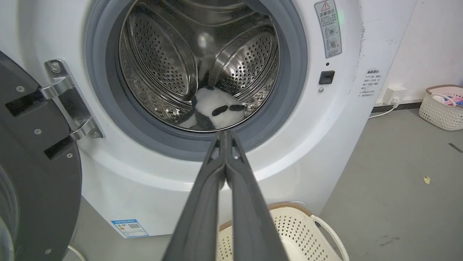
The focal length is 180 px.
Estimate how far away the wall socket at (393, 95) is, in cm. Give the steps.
Actual span ≈ 11.0 cm
Endpoints: (390, 104), (398, 85)
Apparent span = √((398 - 390)² + (104 - 85)²) = 21 px
Distance = focal length × actual span / apparent span = 180 × 11.0 / 21 = 94.3 cm
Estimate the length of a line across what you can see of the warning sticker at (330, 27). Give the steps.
Actual span ≈ 2.6 cm
Endpoints: (321, 30), (339, 26)
Apparent span = √((339 - 321)² + (30 - 26)²) = 18 px
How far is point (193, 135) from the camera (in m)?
0.43
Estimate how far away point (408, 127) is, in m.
0.89
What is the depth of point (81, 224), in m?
0.59
